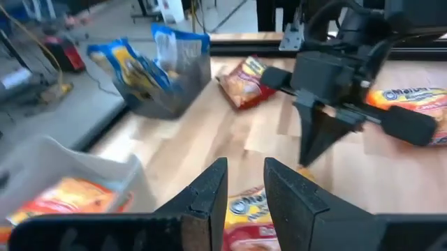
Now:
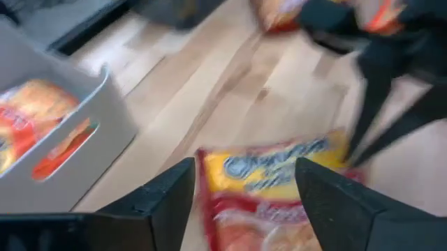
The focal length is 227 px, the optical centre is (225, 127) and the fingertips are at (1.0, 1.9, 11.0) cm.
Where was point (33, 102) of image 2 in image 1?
[71, 194]
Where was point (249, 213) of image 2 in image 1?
[255, 236]
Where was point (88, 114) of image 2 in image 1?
[129, 191]
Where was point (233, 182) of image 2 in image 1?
[240, 216]
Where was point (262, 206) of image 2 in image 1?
[263, 227]
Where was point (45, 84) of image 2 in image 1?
[74, 179]
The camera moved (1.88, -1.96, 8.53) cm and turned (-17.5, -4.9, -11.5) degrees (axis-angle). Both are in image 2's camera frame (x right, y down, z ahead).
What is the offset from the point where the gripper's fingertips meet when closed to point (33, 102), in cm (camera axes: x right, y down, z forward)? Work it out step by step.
In image 1: (71, 194)
Lens distortion: small
Corrected for the turn = (71, 194) rotated by (17.5, 4.9, 11.5) degrees = (98, 94)
Shift in x = 98 − 33 = 65 px
Pixels from centre = 98 − 225 = -127 px
Depth = (focal length × move right − pixels from centre × move ahead) / shift = (227 × 1.88 − (-127) × 8.53) / 65 = (426.76 − (-1083.31)) / 65 = 1510.07 / 65 = 23.2 cm
Right of the camera ≈ -19.9 cm
Down from the camera ≈ -2.6 cm
From the fingertips = (right, down, depth) − fingertips = (-19.9, -2.6, 23.2) − (1.0, 1.9, 11.0) = (-20.9, -4.5, 12.2) cm
Between the fingers? no
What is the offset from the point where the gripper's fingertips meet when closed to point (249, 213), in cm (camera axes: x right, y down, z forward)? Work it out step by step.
In image 1: (255, 236)
Lens distortion: small
Corrected for the turn = (255, 236) rotated by (17.5, 4.9, 11.5) degrees = (257, 166)
Shift in y = 166 − 213 = -47 px
Pixels from centre = 166 − 127 = 39 px
Depth = (focal length × move down − pixels from centre × move ahead) / shift = (227 × (-1.96) − 39 × 8.53) / (-47) = (-444.92 − 332.67) / (-47) = -777.59 / (-47) = 16.5 cm
Right of the camera = (x − centre x) × depth / focal length = (249 − 225) × 16.5 / 227 = 1.7 cm
Down from the camera = (y − centre y) × depth / focal length = (213 − 127) × 16.5 / 227 = 6.3 cm
From the fingertips = (right, down, depth) − fingertips = (1.7, 6.3, 16.5) − (1.0, 1.9, 11.0) = (0.7, 4.4, 5.5) cm
Between the fingers? no
